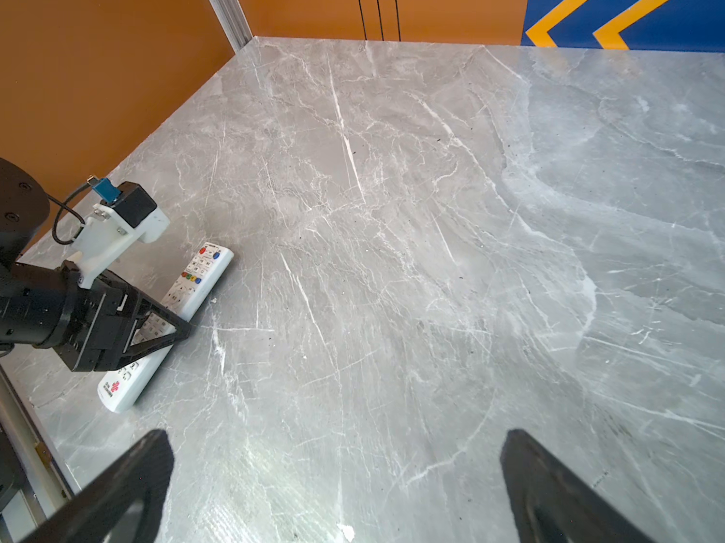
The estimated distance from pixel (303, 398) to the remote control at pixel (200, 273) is 184 mm.
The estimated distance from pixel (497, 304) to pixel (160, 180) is 528 mm.
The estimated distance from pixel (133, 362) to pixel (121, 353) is 16 mm.
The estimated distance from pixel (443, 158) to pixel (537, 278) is 176 mm.
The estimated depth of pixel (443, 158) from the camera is 397 mm.
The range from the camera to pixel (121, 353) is 273 mm.
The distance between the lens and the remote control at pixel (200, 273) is 362 mm.
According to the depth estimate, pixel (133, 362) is 286 mm from the camera.
